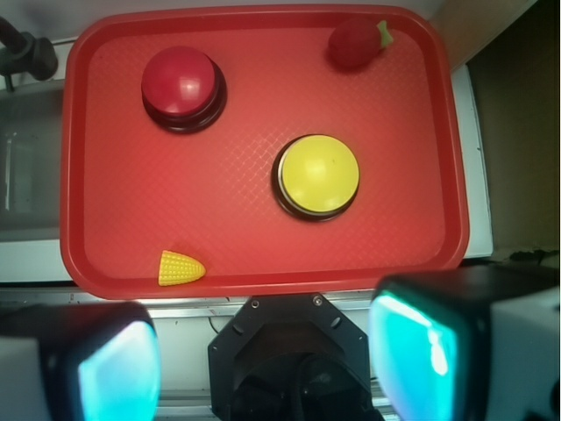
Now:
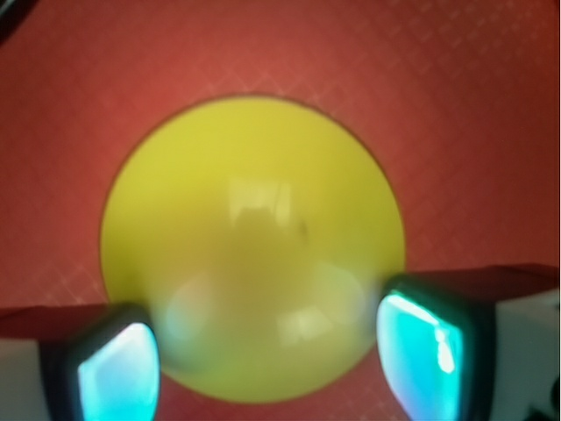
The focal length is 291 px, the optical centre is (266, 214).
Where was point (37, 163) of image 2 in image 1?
[239, 163]
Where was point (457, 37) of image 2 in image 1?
[371, 103]
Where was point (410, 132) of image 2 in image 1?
[358, 138]
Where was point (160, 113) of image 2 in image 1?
[278, 143]
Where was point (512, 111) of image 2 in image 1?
[396, 125]
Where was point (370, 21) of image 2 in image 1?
[340, 105]
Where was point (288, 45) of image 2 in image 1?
[314, 117]
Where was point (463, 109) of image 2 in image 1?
[376, 128]
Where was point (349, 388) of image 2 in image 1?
[352, 227]
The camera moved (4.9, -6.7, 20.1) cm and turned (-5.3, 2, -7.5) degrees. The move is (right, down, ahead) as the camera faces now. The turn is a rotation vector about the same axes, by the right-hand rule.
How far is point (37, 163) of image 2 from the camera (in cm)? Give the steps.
Same point in image 1: (239, 163)
Lens distortion: too large to triangulate
Depth by eye ≈ 9.3 cm
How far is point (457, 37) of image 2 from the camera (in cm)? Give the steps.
Same point in image 1: (371, 103)
Lens distortion: too large to triangulate
Depth by eye ≈ 10.1 cm
